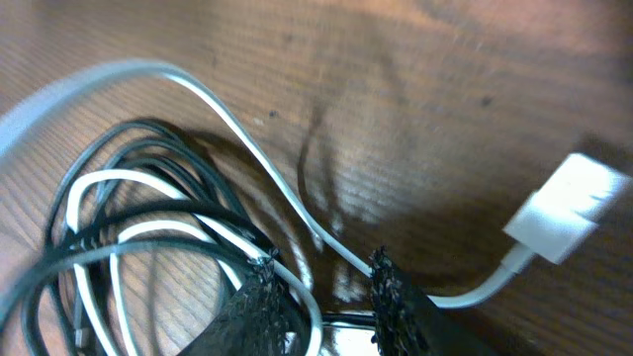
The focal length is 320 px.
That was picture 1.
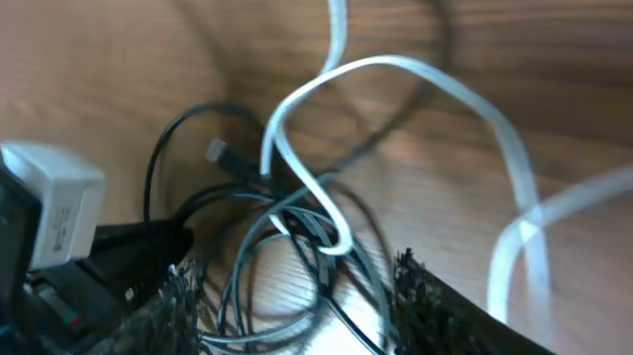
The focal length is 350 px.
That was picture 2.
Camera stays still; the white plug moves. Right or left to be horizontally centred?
right
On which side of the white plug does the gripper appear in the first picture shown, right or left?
left
